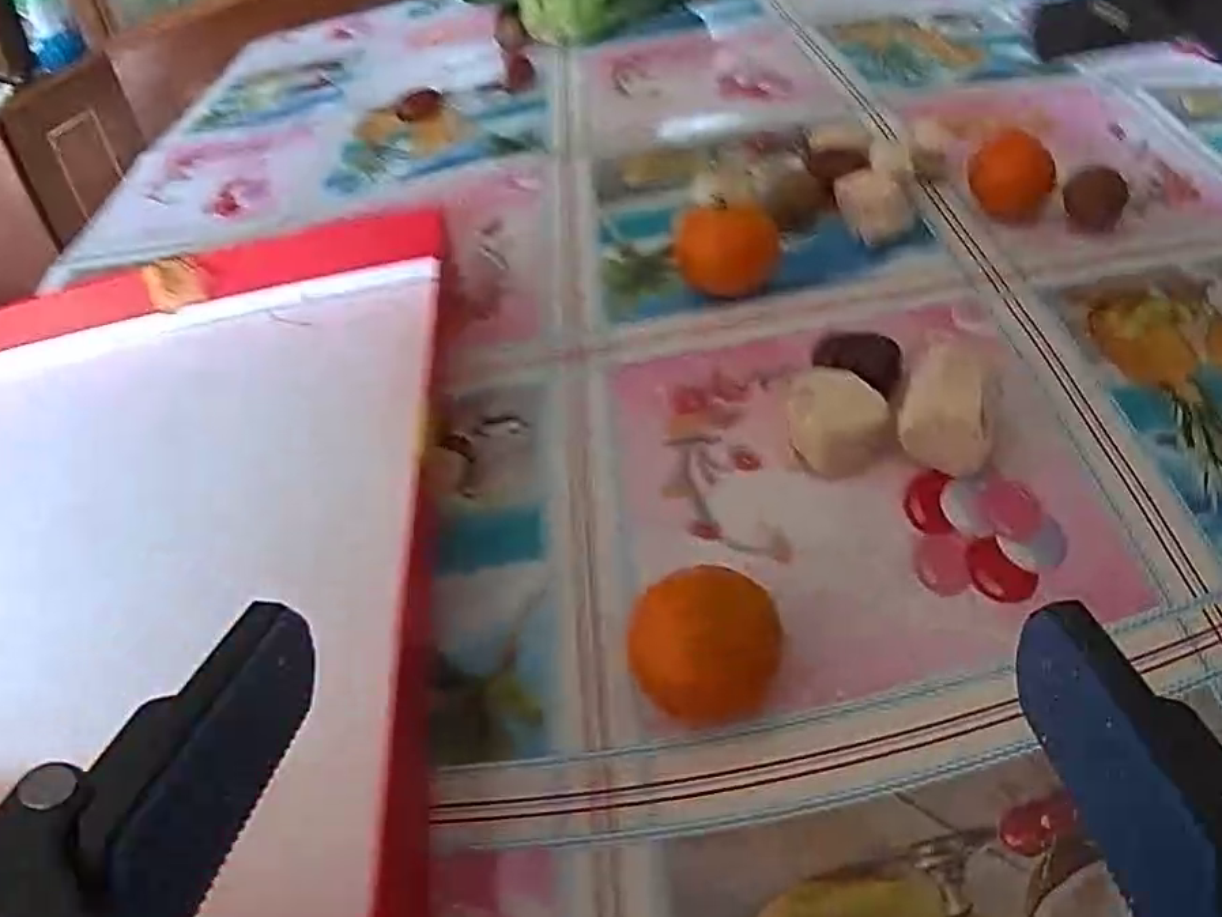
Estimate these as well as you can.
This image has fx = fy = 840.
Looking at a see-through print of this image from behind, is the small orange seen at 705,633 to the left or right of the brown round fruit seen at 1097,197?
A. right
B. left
A
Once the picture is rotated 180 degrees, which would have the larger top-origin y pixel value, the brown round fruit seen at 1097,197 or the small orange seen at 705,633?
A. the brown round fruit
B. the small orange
A
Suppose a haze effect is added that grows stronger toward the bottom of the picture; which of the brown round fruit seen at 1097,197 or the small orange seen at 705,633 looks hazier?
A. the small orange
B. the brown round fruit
A
